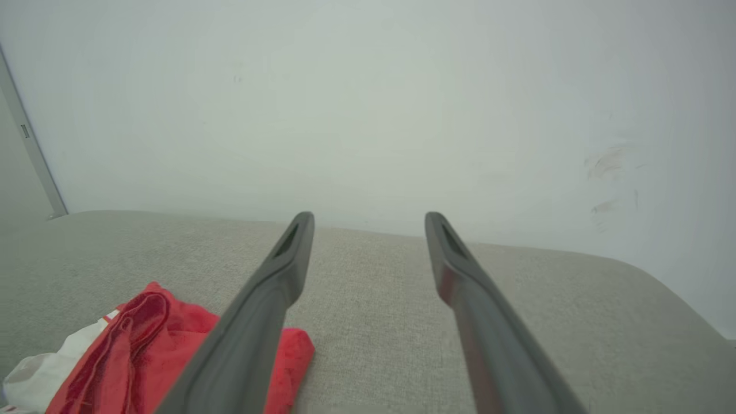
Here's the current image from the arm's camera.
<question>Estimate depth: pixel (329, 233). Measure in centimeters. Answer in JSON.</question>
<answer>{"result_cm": 47.9}</answer>
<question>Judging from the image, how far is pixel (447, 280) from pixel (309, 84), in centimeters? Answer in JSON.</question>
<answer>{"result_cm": 56.8}</answer>
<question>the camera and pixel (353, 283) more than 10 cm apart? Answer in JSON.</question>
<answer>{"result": true}</answer>
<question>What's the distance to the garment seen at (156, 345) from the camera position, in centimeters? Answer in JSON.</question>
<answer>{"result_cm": 22.0}</answer>
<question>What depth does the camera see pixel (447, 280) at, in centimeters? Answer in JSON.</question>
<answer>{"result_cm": 8.3}</answer>
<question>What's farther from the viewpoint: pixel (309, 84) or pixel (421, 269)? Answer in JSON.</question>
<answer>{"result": "pixel (309, 84)"}</answer>
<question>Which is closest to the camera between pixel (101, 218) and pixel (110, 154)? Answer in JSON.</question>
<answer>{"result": "pixel (101, 218)"}</answer>
